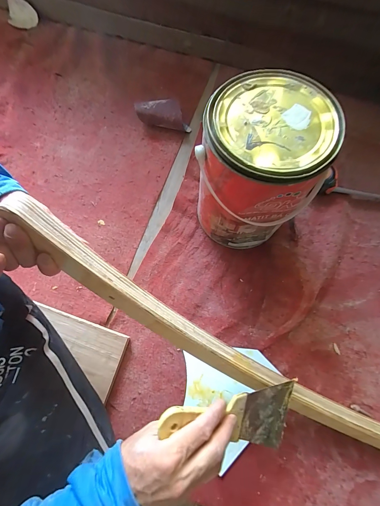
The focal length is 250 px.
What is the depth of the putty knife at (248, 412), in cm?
32.0
